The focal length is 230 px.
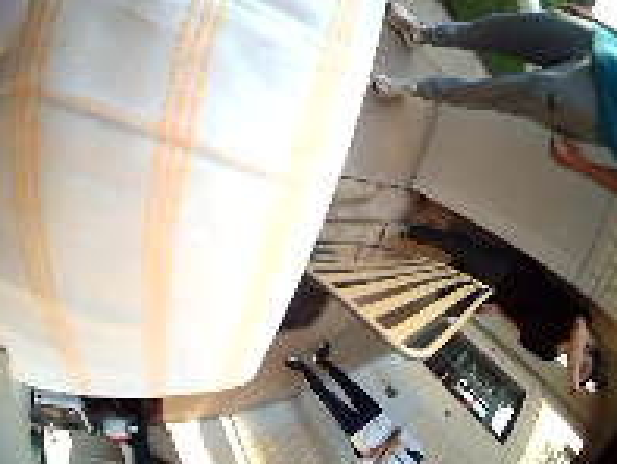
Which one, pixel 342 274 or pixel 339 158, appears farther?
pixel 342 274

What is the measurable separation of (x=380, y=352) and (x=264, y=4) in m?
4.173

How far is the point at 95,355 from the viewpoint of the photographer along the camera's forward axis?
0.117 m

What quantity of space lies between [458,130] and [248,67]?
1.562 meters

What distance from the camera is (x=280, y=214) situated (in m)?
0.129

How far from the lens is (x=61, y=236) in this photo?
7.2 cm

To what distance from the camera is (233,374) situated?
20.5cm

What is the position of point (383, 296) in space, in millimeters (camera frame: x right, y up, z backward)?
(105, -92, -337)

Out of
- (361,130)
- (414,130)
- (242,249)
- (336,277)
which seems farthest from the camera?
(414,130)

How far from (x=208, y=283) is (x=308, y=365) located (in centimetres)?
260.0

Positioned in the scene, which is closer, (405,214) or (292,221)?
(292,221)

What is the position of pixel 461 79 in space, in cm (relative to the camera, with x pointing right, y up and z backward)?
(66.2, 55.5, -75.5)

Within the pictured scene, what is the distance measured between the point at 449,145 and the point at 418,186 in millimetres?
324

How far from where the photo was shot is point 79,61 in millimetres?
43

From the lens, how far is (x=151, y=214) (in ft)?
0.299

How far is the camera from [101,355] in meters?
0.120

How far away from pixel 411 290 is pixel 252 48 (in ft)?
1.273

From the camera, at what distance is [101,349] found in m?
0.117

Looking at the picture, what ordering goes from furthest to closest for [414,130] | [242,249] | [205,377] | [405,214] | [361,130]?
[405,214] > [414,130] > [361,130] > [205,377] > [242,249]

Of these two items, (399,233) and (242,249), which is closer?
(242,249)

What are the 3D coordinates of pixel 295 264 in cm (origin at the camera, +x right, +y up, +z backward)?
(-0.8, -2.2, -15.9)

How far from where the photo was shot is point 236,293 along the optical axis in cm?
14.5

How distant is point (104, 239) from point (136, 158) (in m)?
0.043
